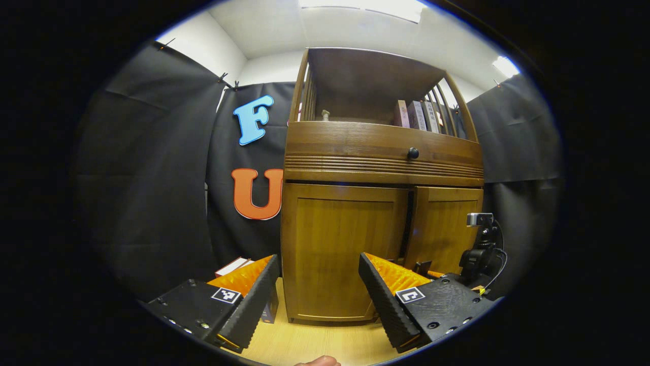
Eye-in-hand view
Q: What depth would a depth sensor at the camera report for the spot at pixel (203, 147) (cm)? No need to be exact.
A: 65
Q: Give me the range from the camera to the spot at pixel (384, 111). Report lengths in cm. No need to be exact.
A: 74
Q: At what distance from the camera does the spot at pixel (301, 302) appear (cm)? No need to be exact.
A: 34
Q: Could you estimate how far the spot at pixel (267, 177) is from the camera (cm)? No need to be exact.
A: 78
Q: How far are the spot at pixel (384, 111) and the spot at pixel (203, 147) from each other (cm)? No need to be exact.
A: 98
